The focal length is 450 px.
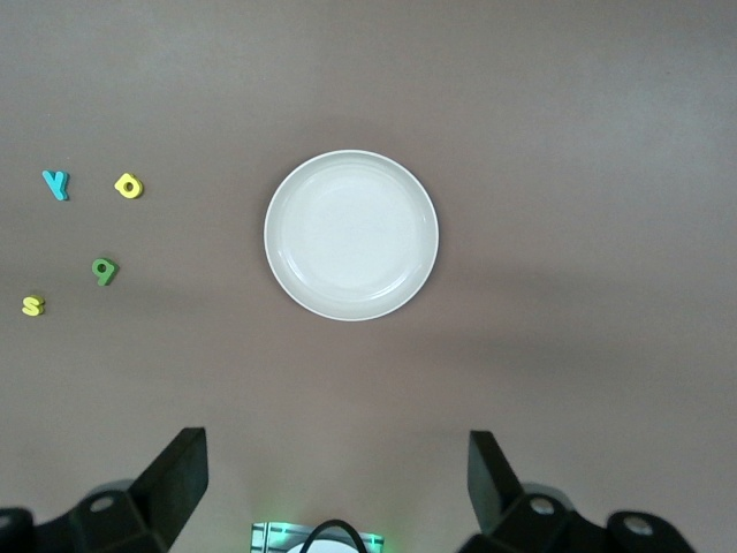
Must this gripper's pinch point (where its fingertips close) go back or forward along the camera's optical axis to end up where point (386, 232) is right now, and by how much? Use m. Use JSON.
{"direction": "forward", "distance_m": 0.361}

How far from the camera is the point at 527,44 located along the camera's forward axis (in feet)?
1.548

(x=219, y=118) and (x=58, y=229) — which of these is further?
(x=58, y=229)

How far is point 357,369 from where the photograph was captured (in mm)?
581

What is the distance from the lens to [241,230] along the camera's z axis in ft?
1.736

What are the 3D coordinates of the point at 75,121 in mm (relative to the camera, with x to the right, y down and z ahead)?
(-330, -175, 492)

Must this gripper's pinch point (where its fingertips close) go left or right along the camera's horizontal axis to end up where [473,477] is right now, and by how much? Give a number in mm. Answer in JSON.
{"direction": "right", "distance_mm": 43}

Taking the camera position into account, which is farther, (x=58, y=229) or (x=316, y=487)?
(x=316, y=487)

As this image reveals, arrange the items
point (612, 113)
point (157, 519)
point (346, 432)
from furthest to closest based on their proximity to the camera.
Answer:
point (346, 432), point (612, 113), point (157, 519)

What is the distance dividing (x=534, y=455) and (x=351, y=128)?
0.500 m

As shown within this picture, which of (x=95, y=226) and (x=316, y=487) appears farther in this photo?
(x=316, y=487)

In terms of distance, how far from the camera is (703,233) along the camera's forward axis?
53.0 cm

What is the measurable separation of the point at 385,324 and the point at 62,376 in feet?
1.418

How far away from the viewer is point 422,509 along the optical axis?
0.647 m

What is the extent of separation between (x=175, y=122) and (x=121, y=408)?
38.5 centimetres

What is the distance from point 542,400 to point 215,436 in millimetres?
448

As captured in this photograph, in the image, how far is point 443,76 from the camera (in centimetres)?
48.1

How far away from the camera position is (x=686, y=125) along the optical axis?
496mm

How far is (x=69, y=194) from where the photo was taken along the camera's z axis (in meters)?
0.515

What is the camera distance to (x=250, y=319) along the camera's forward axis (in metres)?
0.562

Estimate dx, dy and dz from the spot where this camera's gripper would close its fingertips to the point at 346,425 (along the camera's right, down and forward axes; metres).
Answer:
(-0.024, 0.141, 0.442)

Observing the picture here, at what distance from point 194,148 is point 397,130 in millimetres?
231

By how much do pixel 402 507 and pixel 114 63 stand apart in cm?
67.2

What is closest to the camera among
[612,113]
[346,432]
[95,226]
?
[612,113]

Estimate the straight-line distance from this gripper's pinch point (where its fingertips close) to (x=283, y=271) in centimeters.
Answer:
37.8

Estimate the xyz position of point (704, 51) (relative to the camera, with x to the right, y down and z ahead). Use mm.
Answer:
(357, -244, 474)

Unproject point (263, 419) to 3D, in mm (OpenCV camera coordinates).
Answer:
(-147, 192, 604)
